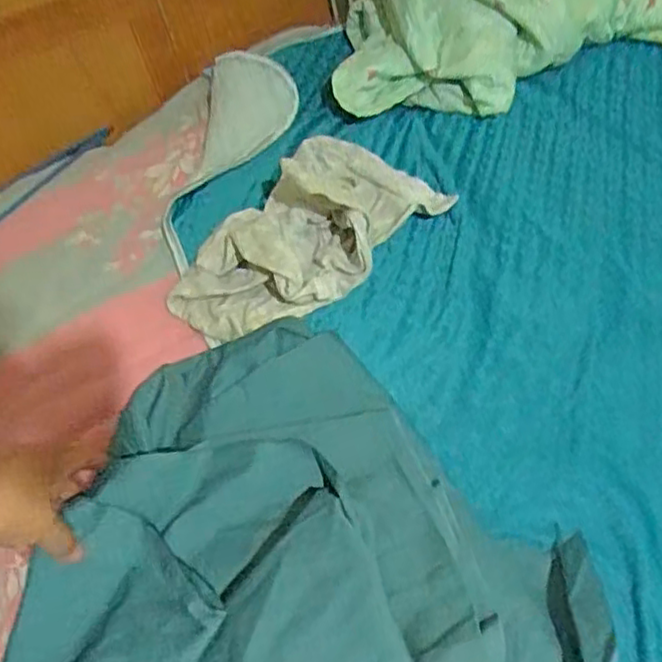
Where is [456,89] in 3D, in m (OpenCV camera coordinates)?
(0.163, -0.314, 0.908)

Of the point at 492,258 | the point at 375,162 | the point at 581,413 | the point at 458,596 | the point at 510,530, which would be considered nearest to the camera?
the point at 458,596

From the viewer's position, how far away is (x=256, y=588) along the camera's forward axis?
49.2 cm

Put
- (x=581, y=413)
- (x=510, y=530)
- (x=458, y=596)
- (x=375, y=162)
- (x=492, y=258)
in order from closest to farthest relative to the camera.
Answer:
(x=458, y=596), (x=510, y=530), (x=581, y=413), (x=492, y=258), (x=375, y=162)

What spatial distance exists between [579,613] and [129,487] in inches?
13.37

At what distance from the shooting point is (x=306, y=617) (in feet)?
1.51

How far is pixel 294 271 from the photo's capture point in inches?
25.76

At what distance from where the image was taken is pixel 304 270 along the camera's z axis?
70.0cm

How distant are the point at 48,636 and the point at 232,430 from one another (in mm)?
200

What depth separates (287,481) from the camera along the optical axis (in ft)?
1.83

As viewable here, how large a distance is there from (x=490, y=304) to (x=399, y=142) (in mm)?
295

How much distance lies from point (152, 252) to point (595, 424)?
0.51 m

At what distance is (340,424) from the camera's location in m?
0.58

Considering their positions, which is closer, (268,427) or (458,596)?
(458,596)

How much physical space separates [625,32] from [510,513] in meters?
0.72

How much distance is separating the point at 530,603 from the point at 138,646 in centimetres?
27.2

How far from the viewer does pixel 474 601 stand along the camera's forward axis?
0.48 m

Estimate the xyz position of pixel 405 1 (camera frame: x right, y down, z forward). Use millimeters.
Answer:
(94, -417, 884)

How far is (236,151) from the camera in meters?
0.92

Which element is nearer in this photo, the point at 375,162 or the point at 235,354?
the point at 235,354

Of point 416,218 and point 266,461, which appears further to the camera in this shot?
point 416,218

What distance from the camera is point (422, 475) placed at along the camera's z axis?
54.9 cm

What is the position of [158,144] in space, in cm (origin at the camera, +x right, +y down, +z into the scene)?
(-24.1, -26.1, 97.6)
